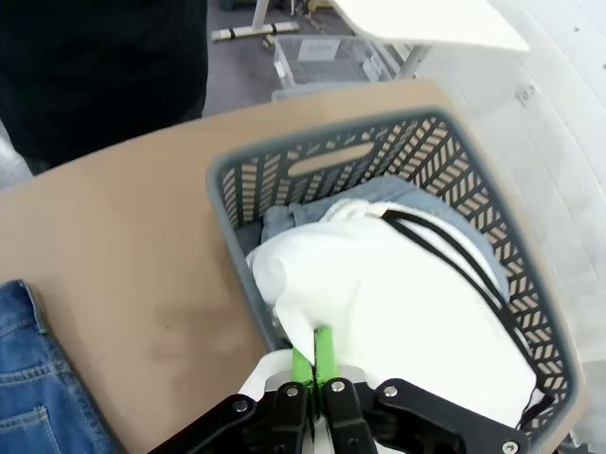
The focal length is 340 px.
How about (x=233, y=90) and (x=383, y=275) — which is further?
(x=233, y=90)

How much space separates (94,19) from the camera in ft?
0.849

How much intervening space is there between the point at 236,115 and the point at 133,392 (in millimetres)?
309

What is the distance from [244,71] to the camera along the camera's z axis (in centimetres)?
150.1

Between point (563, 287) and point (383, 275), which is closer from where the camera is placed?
point (383, 275)

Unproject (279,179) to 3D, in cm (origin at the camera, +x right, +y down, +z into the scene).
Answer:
(-1.7, -3.9, 26.9)

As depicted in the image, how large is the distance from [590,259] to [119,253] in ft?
5.293

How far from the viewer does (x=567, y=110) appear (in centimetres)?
100.1

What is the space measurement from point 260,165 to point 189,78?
0.305 metres

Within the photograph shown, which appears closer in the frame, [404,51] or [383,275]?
[383,275]

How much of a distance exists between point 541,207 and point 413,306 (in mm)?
1518

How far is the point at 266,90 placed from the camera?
58.42 inches

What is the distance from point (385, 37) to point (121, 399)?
625mm

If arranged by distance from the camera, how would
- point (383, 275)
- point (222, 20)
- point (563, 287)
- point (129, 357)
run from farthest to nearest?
1. point (222, 20)
2. point (563, 287)
3. point (129, 357)
4. point (383, 275)

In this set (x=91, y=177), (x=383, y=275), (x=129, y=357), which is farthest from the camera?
(x=91, y=177)

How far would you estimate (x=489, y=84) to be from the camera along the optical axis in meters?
1.317

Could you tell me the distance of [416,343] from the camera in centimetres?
15.3

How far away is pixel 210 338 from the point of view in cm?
28.5

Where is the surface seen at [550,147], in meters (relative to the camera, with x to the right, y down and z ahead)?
(1.046, -0.344, 1.140)

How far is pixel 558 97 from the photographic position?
3.351 ft

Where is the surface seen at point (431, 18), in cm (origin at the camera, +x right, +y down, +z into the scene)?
(27.2, -44.2, 58.7)

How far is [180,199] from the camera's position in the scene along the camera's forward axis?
1.065ft

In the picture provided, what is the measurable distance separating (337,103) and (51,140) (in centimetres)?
39.5
